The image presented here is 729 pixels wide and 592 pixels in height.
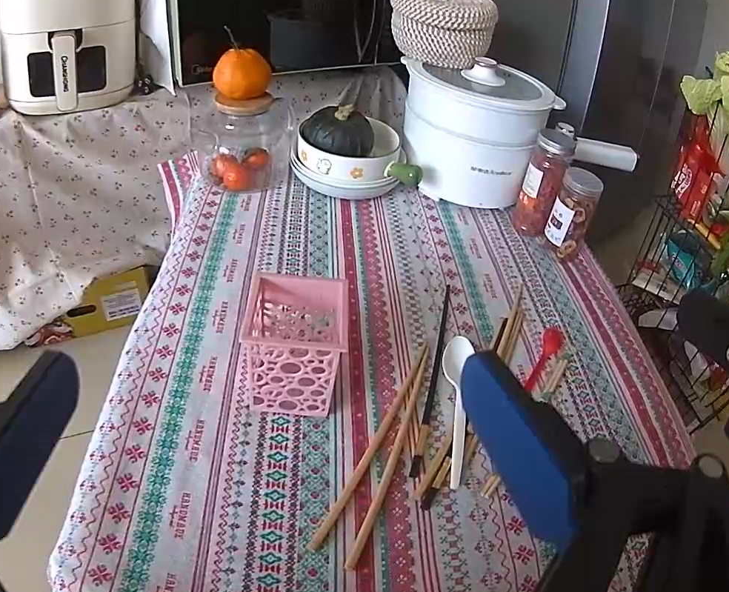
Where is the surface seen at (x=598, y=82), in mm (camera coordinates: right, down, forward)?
(444, -351, 679)

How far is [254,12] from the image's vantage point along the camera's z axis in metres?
0.580

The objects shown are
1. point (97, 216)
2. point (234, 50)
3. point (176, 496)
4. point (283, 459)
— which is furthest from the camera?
point (97, 216)

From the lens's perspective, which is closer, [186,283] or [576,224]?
[186,283]

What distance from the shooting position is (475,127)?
55.9 cm

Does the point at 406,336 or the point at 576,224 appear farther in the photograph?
the point at 576,224

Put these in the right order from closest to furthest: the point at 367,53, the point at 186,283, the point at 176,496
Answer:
the point at 176,496 < the point at 186,283 < the point at 367,53

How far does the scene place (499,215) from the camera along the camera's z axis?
0.661 meters

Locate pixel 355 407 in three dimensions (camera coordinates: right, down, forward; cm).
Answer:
(-0.5, 9.9, 39.8)

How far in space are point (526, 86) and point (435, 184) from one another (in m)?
0.215

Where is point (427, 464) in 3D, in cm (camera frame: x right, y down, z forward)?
(5.7, 14.2, 36.4)

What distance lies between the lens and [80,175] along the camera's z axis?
24.21 inches

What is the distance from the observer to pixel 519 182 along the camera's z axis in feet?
2.057

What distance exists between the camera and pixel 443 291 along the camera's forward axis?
527mm

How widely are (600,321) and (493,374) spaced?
0.494m

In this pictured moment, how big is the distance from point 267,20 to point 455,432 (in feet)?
2.061

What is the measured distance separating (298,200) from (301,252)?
11.3 centimetres

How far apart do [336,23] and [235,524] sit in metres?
0.742

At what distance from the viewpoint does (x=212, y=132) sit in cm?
57.1

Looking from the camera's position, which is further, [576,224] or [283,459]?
[576,224]

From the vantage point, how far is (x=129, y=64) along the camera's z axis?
591mm

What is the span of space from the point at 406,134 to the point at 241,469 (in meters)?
0.516

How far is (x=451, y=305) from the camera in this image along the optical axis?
0.513m
